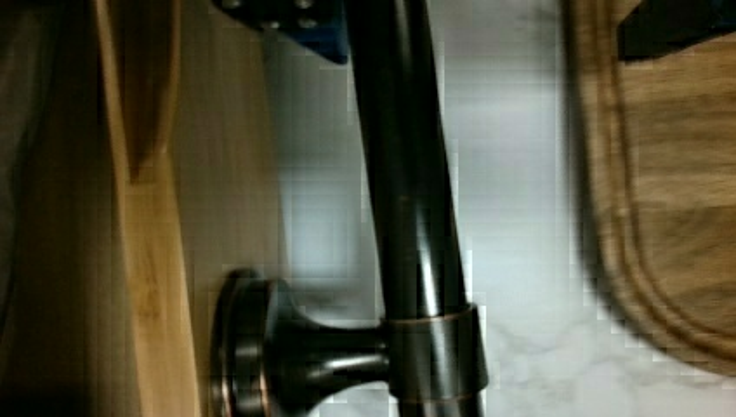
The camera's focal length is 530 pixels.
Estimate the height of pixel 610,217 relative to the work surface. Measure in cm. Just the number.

1.6

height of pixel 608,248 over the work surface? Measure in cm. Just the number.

1.6

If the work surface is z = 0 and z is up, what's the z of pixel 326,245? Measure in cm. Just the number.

0.0

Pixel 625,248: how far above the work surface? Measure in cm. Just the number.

1.5

